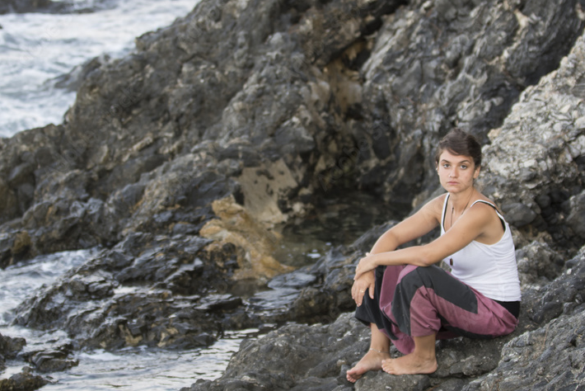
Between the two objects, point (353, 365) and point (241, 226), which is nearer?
point (353, 365)

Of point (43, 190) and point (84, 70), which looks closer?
point (43, 190)

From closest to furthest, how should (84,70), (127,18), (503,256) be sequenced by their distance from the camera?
(503,256)
(84,70)
(127,18)

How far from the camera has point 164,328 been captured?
12.9 m

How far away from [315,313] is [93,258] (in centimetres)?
336

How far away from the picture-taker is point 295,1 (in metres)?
20.6

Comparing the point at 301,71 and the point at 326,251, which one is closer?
the point at 326,251

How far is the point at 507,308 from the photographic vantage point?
787 centimetres

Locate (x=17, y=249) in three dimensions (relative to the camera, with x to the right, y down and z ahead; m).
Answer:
(-3.35, 0.66, 17.16)

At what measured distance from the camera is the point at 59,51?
3931 cm

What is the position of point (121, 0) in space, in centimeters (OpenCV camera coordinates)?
(-605, -689, 4963)

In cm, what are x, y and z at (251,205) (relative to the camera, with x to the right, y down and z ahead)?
(-51, 13, 1755)

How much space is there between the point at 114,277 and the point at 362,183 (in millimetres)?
5518

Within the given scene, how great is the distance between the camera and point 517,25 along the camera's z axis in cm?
1644

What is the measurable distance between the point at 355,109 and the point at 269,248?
4452 millimetres

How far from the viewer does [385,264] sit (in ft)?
25.5

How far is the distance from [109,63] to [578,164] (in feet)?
35.1

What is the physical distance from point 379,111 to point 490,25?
2780mm

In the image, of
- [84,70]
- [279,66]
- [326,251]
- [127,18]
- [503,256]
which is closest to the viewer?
[503,256]

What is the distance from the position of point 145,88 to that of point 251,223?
4.89m

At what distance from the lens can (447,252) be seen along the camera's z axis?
7465mm

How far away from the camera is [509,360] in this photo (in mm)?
7297

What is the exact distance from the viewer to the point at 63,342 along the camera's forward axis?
12.9 m
